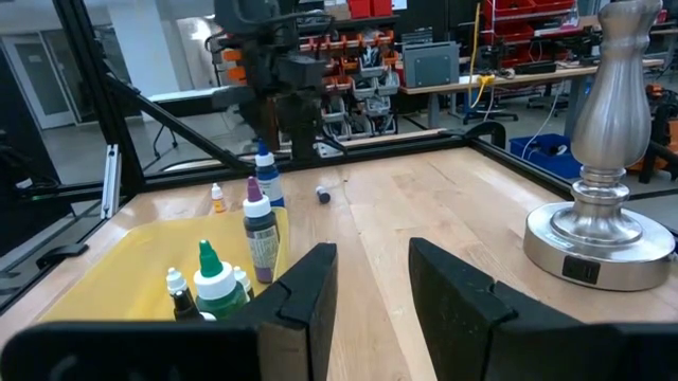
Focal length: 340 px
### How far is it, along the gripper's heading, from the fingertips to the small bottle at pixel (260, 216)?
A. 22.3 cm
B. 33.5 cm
A

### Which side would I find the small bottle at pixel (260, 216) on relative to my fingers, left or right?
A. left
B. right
A

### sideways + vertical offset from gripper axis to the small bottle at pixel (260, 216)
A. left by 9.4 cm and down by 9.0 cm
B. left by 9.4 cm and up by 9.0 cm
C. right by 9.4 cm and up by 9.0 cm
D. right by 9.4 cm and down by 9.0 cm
A

